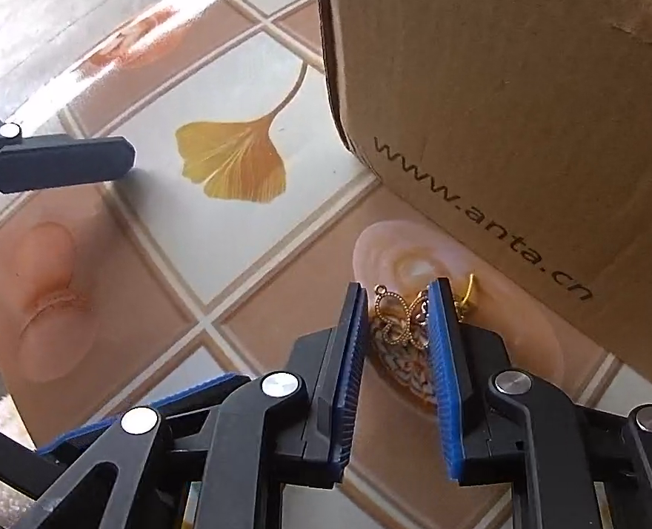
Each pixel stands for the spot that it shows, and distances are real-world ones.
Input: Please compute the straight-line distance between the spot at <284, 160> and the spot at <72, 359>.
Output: Just about 10.3 centimeters.
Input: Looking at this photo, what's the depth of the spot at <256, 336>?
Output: Roughly 13.3 centimeters from the viewpoint.
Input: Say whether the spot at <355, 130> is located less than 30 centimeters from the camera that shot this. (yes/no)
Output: Yes
